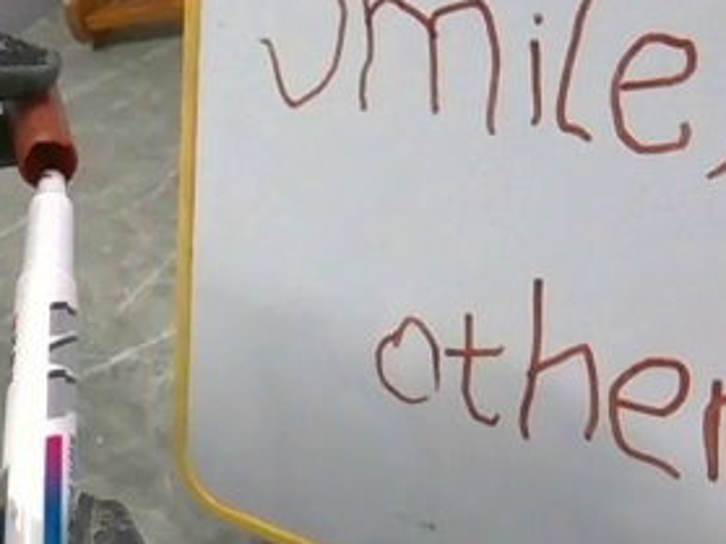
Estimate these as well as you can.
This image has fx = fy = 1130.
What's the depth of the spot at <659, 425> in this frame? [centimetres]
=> I'd say 33.3 cm.
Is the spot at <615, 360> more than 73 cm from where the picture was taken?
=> No.
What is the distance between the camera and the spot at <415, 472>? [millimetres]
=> 375 mm or so.
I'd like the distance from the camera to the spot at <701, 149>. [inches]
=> Roughly 12.4 in from the viewpoint.
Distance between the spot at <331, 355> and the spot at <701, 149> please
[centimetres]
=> Estimated: 13.0 cm.
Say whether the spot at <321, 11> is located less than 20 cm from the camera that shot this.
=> No.
